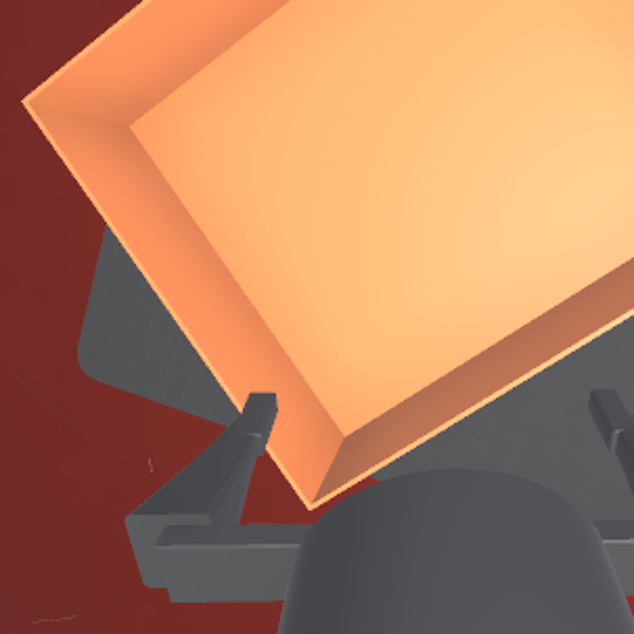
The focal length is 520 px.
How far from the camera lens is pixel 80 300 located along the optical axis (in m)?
0.35

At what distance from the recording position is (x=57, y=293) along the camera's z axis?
356mm

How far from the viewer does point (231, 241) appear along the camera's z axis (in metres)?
0.31

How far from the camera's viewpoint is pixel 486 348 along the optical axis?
11.21 inches

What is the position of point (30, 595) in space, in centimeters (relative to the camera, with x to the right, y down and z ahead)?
(-18.1, 18.0, 40.9)

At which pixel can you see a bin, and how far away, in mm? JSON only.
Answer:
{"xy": [440, 107], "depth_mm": 264}

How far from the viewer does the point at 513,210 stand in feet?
0.87

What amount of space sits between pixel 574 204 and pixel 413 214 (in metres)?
0.09

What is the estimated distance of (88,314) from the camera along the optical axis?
0.35m

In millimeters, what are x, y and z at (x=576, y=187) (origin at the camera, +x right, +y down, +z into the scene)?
(138, -69, 253)

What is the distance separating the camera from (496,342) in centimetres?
28.2

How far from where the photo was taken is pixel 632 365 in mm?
267
